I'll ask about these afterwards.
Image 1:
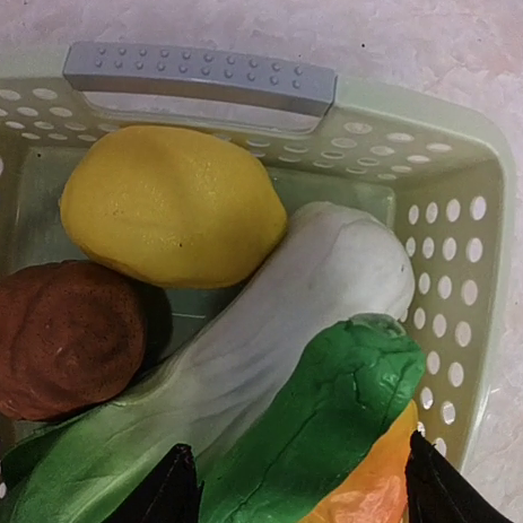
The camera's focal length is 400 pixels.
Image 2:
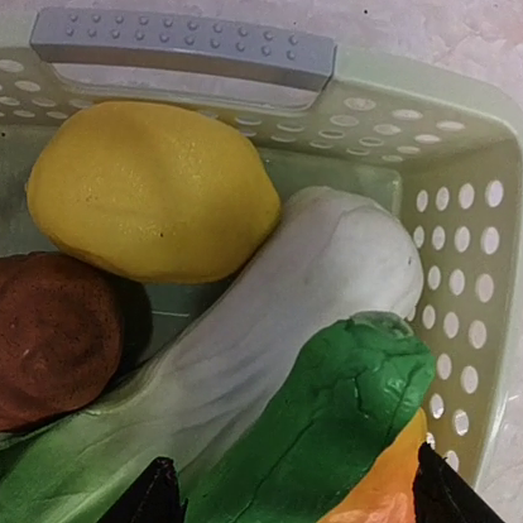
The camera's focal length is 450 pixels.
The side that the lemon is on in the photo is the left.
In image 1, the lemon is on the left.
